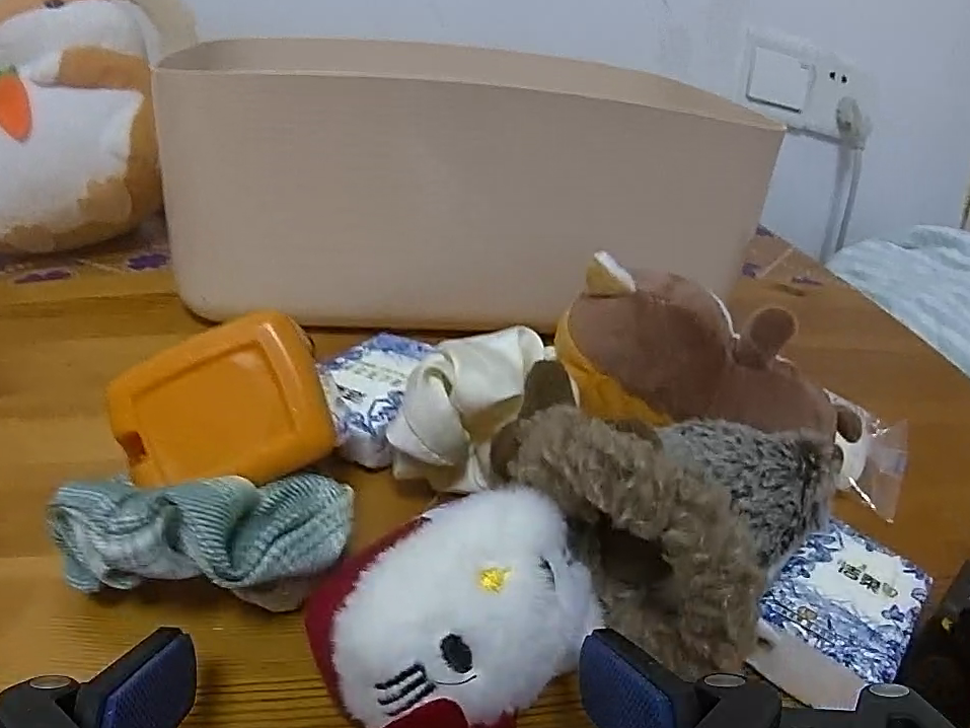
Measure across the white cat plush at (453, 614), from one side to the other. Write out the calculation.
Physical size ~ 4.9 cm
Edges: (403, 527), (516, 722)
Size in pixels = sqrt((516 - 403)**2 + (722 - 527)**2) = 225 px
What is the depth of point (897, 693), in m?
0.085
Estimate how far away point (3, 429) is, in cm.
26.5
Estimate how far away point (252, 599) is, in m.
0.189
